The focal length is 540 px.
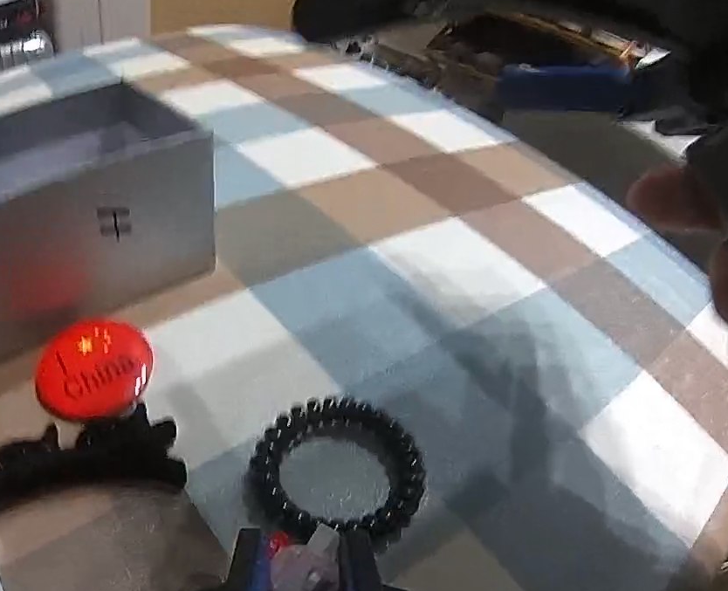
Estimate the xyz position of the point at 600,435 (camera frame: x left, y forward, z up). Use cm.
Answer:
(-9.2, 18.8, -4.9)

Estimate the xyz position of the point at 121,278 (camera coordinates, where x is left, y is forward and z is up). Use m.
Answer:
(0.091, 0.190, 0.010)

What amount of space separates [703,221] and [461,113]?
1.122 ft

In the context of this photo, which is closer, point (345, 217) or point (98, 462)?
point (98, 462)

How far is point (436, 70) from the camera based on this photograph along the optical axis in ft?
5.651

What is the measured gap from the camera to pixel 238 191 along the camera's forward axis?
27.7 cm

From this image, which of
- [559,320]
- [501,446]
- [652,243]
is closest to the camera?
[501,446]

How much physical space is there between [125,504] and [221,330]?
0.255ft

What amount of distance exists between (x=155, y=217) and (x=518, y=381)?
150 mm

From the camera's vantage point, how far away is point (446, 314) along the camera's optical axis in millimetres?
224

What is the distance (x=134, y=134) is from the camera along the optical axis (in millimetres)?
235

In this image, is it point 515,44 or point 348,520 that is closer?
point 348,520

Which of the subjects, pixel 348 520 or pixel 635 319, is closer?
pixel 348 520

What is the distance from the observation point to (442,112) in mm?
425

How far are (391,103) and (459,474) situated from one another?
33.4 cm

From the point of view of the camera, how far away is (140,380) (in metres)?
0.167

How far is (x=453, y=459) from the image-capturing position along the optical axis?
0.553ft

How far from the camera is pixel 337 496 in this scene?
15.1cm

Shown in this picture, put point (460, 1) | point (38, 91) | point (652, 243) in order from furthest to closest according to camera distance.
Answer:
point (38, 91), point (652, 243), point (460, 1)

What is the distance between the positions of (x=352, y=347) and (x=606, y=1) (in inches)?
5.78

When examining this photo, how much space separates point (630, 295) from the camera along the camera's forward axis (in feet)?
0.880

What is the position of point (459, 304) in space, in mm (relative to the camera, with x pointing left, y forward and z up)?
(-41, 231, -3)

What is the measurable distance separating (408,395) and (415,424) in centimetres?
1.3
